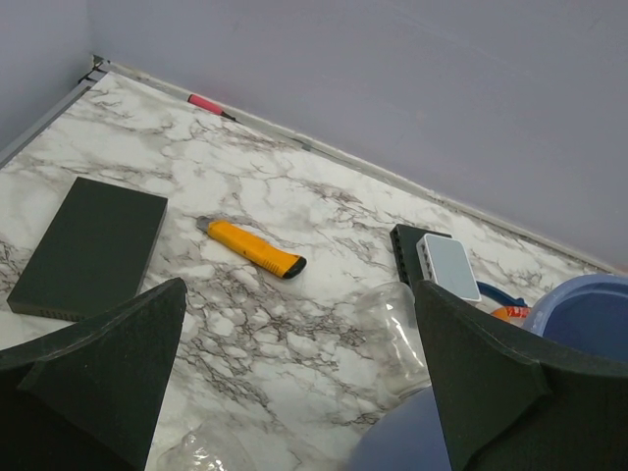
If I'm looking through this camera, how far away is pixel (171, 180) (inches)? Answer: about 20 inches
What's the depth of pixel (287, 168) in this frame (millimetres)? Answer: about 602 millimetres
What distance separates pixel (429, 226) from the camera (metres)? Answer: about 0.65 metres
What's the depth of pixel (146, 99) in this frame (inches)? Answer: about 23 inches
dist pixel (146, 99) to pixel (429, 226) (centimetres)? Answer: about 49 centimetres
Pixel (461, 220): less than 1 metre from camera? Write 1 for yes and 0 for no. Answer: 1
